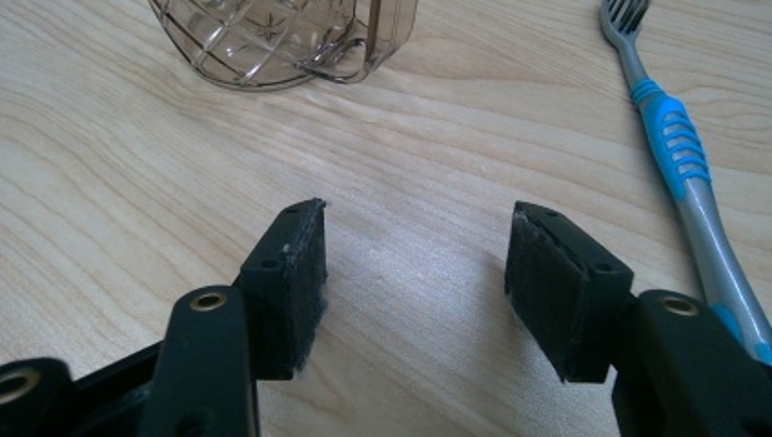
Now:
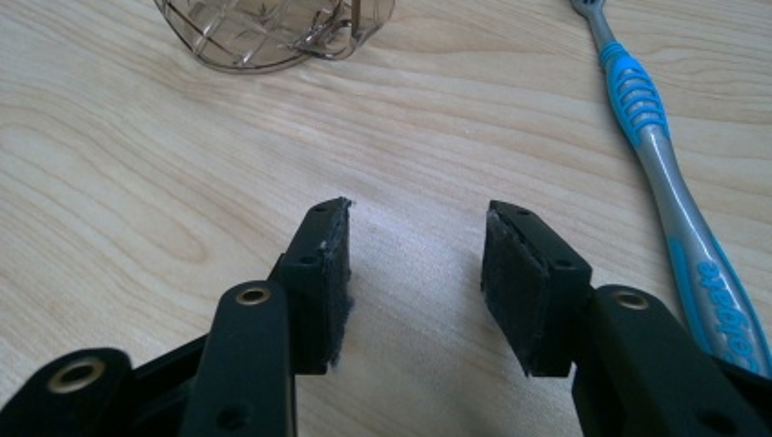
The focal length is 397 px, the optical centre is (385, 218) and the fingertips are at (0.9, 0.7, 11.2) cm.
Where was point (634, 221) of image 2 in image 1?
[662, 283]
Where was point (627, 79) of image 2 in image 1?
[671, 124]
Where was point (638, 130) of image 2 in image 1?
[682, 182]
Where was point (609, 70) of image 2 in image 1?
[646, 111]
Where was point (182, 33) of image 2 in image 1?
[181, 44]
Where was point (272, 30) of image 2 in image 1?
[279, 45]
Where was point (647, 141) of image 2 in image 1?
[691, 195]
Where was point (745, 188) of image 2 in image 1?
out of view
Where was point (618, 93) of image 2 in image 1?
[660, 139]
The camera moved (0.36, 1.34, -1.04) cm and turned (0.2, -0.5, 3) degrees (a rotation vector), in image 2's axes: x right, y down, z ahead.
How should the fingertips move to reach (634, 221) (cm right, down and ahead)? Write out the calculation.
In image 1: (662, 283)
Lens distortion: small
Corrected for the turn = (662, 283) rotated by (-0.2, 0.5, -3) degrees = (670, 270)
Parallax in y = 270 − 221 = 49 px
Pixels from centre = 270 − 218 = 52 px
Depth = (focal length × move down − pixels from centre × move ahead) / parallax = (397 × 1.34 − 52 × (-1.04)) / 49 = (531.98 − (-54.08)) / 49 = 586.06 / 49 = 12.0 cm
Right of the camera = (x − centre x) × depth / focal length = (634 − 385) × 12.0 / 397 = 7.5 cm
Down from the camera = (y − centre y) × depth / focal length = (221 − 218) × 12.0 / 397 = 0.1 cm
Offset = (right, down, depth) − fingertips = (7.5, 0.1, 12.0) − (0.9, 0.7, 11.2) = (6.6, -0.6, 0.8) cm
Would closing now pinch that exact spot? no
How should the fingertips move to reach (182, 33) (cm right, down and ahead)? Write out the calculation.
In image 1: (181, 44)
Lens distortion: small
Corrected for the turn = (181, 44) rotated by (-0.2, 0.5, -3) degrees = (177, 57)
Parallax in y = 57 − 33 = 24 px
Pixels from centre = 57 − 218 = -161 px
Depth = (focal length × move down − pixels from centre × move ahead) / parallax = (397 × 1.34 − (-161) × (-1.04)) / 24 = (531.98 − 167.44) / 24 = 364.54 / 24 = 15.2 cm
Right of the camera = (x − centre x) × depth / focal length = (182 − 385) × 15.2 / 397 = -7.8 cm
Down from the camera = (y − centre y) × depth / focal length = (33 − 218) × 15.2 / 397 = -7.1 cm
Offset = (right, down, depth) − fingertips = (-7.8, -7.1, 15.2) − (0.9, 0.7, 11.2) = (-8.7, -7.8, 4.0) cm
Would closing now pinch that exact spot? no
